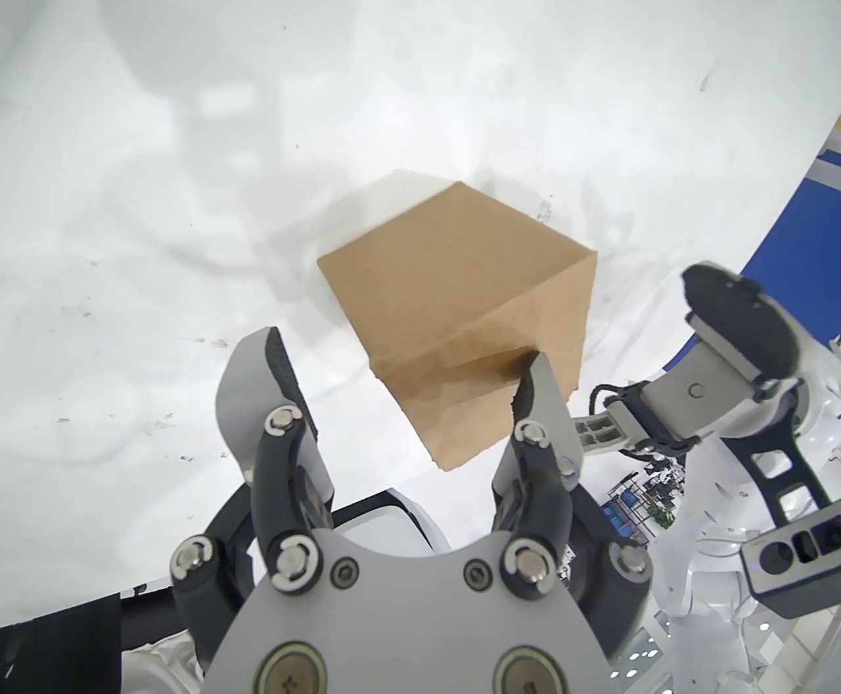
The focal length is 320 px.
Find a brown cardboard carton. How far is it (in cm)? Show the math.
Pixel: (448, 295)
Edges: (373, 371), (591, 250)
Span in the image = sqrt((591 - 373)^2 + (371 - 250)^2) = 249 px
Real span ≈ 8.3 cm
Distance = focal length * real span / span in the image = 320 * 8.3 / 249 = 10.7 cm
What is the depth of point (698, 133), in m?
0.19
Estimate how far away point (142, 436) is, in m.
0.17
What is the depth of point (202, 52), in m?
0.09
